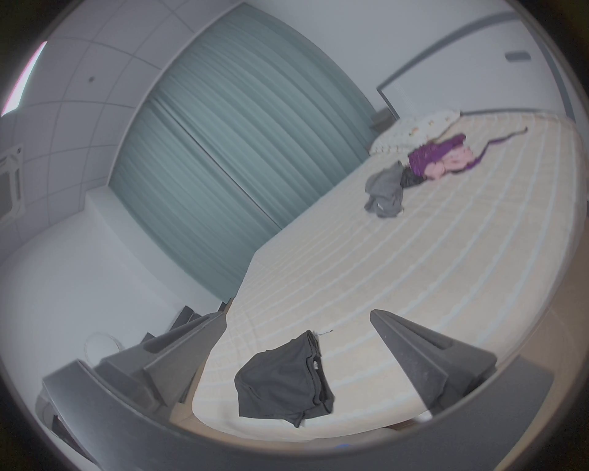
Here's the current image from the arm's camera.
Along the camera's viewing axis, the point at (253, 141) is 1.5 metres out.
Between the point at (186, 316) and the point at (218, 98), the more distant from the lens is the point at (186, 316).
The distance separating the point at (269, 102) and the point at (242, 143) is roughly 0.5 metres.
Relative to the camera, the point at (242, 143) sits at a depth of 1.5 metres.
